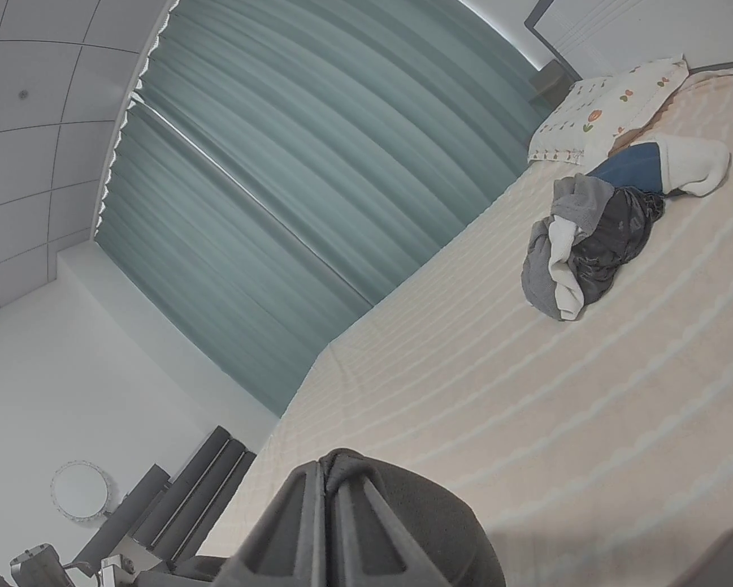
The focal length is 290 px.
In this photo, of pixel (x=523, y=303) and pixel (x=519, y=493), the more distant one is pixel (x=523, y=303).
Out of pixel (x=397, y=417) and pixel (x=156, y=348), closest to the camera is pixel (x=397, y=417).
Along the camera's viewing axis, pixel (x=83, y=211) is 6 ft out.
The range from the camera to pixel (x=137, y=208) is 7 ft.
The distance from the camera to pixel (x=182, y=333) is 8 ft.
